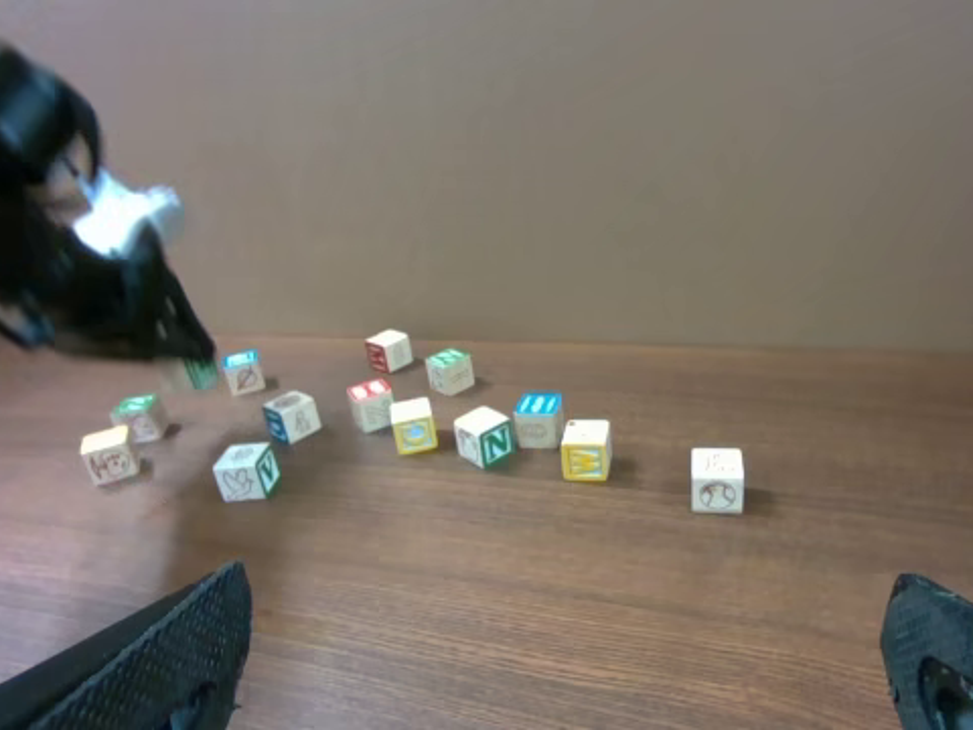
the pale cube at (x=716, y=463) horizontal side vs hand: Right.
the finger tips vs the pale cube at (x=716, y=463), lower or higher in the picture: Lower.
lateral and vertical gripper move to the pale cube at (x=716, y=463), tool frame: Right: 8.8 cm, down: 14.9 cm.
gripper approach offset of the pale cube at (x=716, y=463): 26.6 cm.
